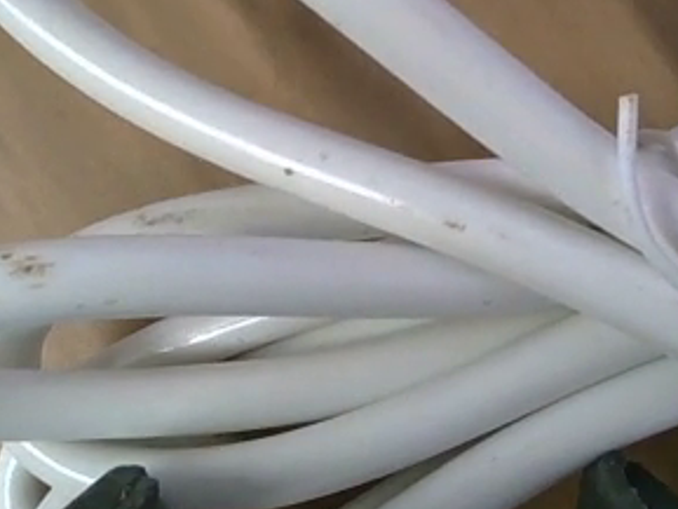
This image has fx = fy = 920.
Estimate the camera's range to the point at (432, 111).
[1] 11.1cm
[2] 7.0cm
1

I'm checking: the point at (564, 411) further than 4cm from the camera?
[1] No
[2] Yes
2

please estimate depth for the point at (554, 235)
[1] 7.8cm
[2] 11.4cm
1

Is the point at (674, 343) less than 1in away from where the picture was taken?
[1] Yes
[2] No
2

